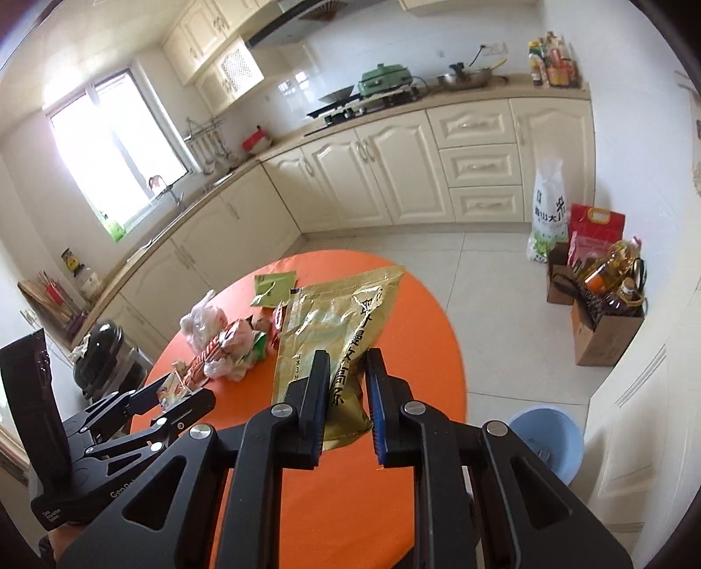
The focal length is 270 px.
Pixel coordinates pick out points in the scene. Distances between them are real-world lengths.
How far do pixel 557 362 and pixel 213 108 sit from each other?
2915mm

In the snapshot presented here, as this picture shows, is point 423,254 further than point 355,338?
Yes

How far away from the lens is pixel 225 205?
1.575 meters

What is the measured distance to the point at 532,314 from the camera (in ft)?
3.059

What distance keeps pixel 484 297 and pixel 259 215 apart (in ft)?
4.993

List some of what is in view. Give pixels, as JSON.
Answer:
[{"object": "gold packet", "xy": [332, 324]}]

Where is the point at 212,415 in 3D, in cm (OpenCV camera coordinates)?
(-17.7, 17.1, 30.5)

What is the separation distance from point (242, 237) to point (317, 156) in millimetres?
723

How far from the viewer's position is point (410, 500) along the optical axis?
15.9 centimetres

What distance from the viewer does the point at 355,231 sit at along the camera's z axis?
1.888 m

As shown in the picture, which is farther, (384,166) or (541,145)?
(384,166)

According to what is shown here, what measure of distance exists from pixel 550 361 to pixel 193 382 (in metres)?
1.087

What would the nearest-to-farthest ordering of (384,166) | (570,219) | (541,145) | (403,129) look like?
(570,219) < (541,145) < (403,129) < (384,166)

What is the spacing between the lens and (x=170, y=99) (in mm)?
1501

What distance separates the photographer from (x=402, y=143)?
48.21 inches

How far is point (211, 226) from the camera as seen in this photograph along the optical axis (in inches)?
59.47

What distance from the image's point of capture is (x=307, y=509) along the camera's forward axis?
17.9 centimetres

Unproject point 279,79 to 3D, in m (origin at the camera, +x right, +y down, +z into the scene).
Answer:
(-0.529, -1.713, 1.687)
